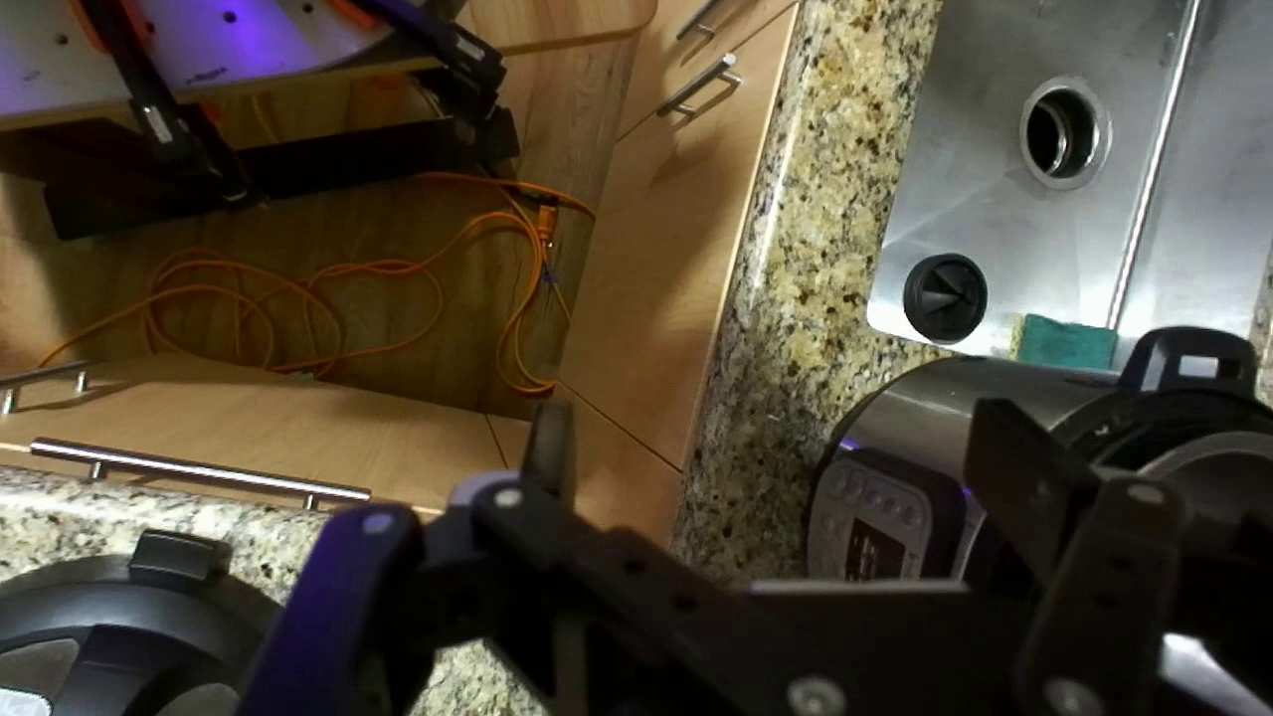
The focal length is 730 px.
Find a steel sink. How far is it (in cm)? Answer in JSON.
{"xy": [955, 200], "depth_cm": 73.8}
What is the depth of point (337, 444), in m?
0.66
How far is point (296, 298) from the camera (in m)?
1.11
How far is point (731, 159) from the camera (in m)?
0.57
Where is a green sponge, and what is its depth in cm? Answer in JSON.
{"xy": [1067, 342], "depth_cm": 76.4}
